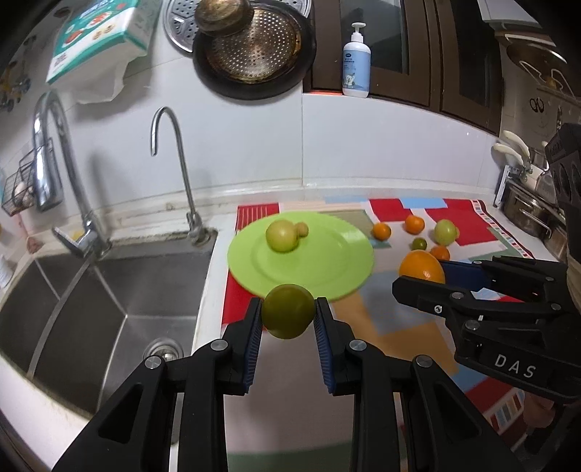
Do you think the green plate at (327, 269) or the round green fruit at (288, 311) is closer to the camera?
the round green fruit
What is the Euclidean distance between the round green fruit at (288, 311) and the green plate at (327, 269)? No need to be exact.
221mm
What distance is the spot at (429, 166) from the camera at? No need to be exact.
474mm
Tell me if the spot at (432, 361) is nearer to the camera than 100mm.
yes
